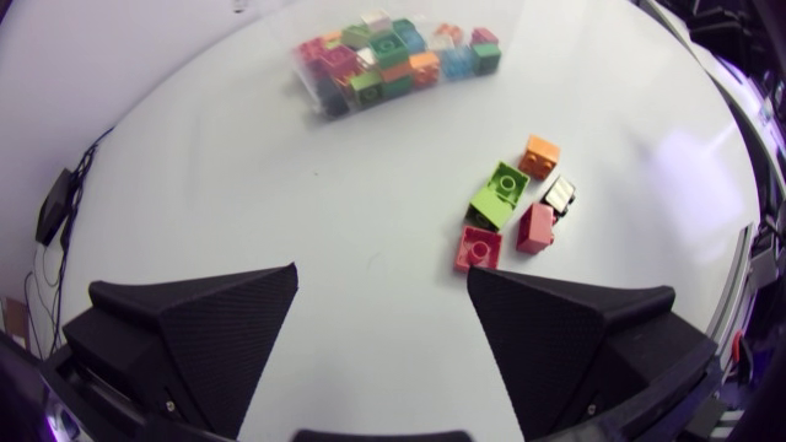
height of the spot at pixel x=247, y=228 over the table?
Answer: Measured up from the table, the spot at pixel x=247, y=228 is at 0.0 centimetres.
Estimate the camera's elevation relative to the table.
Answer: The lens's height over the table is 22.3 centimetres.
